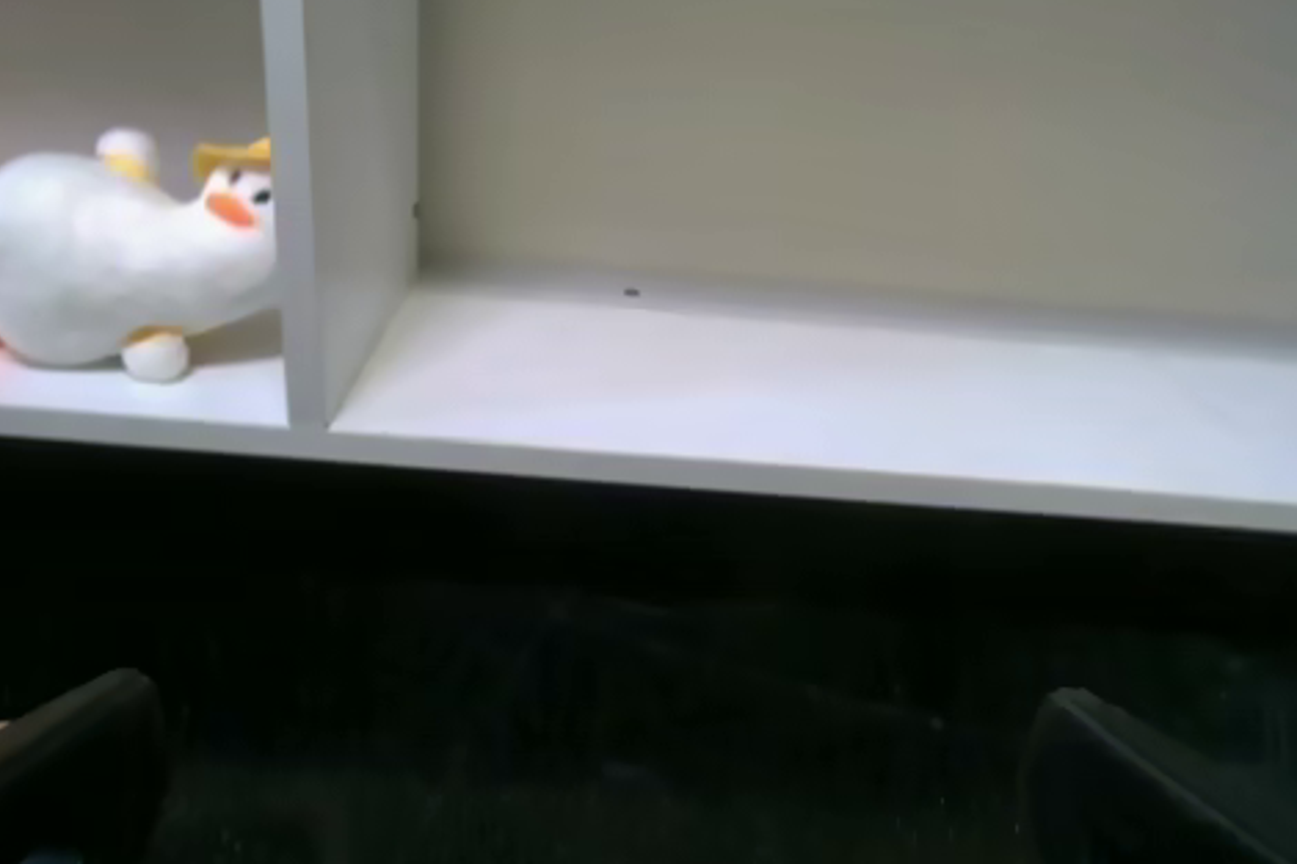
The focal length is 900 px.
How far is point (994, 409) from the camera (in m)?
0.401
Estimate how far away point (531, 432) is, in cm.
35.2
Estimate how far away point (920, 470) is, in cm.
35.1
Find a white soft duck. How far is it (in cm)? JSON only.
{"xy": [114, 269], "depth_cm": 34.8}
